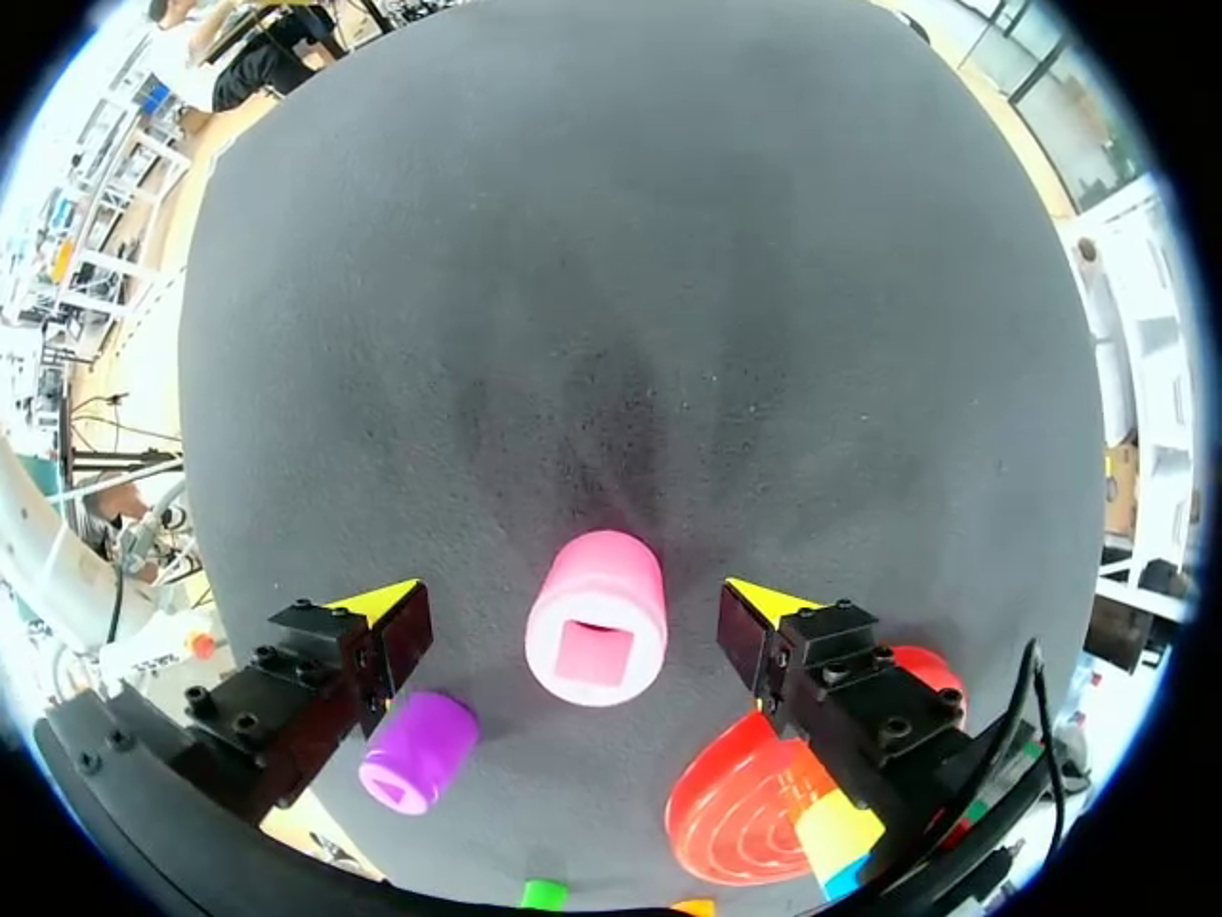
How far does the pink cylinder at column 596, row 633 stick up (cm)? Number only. 5.1
